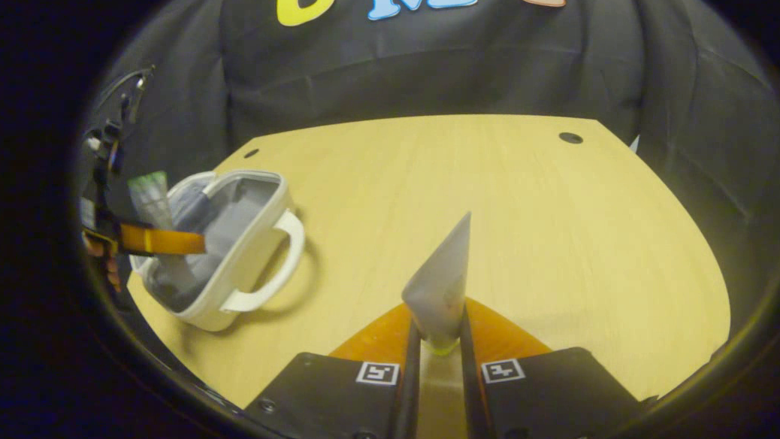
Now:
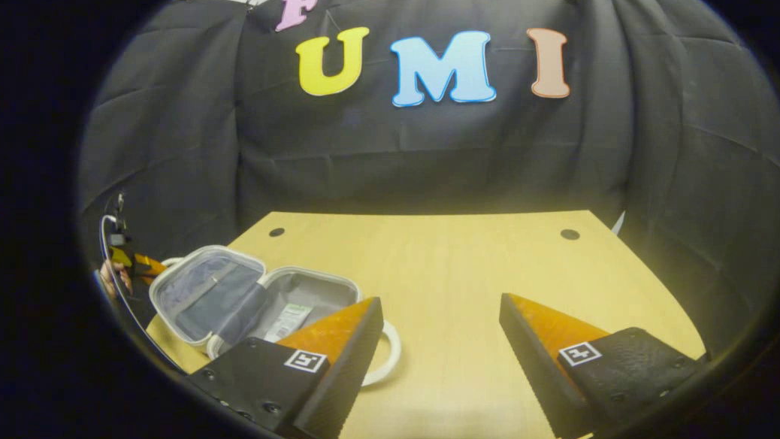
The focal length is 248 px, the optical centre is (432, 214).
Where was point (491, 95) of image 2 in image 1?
[471, 0]
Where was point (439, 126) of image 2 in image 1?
[417, 31]
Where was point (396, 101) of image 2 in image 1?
[371, 16]
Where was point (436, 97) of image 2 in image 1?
[413, 6]
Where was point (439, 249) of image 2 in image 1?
[407, 147]
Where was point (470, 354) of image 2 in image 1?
[405, 259]
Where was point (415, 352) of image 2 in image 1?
[341, 252]
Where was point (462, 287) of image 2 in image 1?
[419, 181]
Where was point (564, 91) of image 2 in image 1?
[558, 1]
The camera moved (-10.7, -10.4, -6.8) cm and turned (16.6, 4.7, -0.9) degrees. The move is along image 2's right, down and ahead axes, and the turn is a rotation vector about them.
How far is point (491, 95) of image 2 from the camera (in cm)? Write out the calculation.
In image 1: (471, 0)
Lens distortion: too large to triangulate
Depth by eye ~ 69.9 cm
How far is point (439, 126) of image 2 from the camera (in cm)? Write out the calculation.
In image 1: (417, 31)
Lens distortion: too large to triangulate
Depth by eye ~ 76.0 cm
